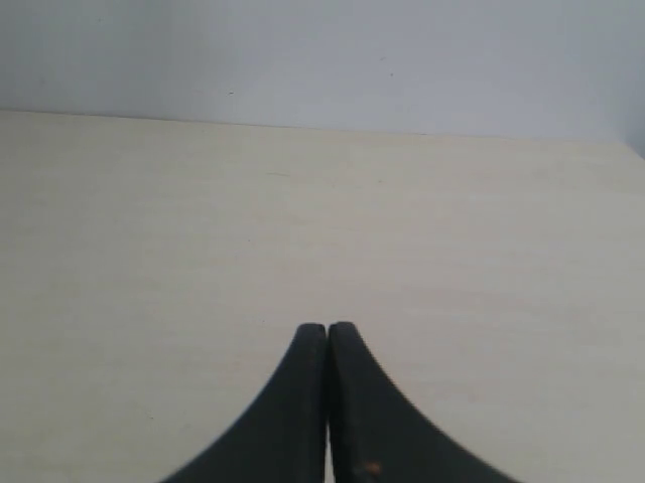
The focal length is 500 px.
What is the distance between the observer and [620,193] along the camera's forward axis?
548 millimetres

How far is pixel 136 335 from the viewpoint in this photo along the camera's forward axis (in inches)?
13.20

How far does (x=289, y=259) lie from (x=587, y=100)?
463 mm

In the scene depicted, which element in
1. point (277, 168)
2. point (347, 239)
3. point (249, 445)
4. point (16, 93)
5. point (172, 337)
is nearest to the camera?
point (249, 445)

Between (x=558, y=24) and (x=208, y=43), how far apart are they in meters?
0.420

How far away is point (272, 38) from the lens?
605 millimetres

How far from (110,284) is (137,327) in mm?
55

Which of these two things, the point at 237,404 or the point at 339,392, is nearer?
the point at 339,392

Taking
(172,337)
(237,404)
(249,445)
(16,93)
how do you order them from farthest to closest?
1. (16,93)
2. (172,337)
3. (237,404)
4. (249,445)

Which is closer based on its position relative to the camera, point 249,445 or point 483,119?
point 249,445

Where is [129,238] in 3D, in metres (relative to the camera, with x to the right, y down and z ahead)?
(-0.164, 0.015, 0.428)

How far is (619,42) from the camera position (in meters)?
0.604

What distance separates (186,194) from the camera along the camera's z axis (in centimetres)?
49.8

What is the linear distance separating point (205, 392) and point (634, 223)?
43.8cm

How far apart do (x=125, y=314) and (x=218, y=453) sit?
1.027ft

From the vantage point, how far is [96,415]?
281 mm

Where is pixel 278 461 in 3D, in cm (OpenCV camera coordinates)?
(-0.5, 3.1, 6.4)

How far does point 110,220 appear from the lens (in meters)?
0.450

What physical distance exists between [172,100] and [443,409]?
0.514 m

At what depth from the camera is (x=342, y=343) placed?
0.344ft

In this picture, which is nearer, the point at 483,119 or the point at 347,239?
the point at 347,239

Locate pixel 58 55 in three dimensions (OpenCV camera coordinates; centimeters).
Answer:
(-32.4, -20.5, 62.0)

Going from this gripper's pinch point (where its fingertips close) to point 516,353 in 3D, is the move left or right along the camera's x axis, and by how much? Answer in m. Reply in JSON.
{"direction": "right", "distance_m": 0.133}

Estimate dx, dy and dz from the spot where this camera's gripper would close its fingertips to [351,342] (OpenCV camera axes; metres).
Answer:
(0.005, -0.008, -0.014)

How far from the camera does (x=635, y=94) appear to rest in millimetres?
634

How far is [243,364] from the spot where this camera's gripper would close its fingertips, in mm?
215

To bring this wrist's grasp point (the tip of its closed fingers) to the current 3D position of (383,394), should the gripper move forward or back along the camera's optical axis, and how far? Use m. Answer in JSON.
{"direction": "back", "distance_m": 0.036}
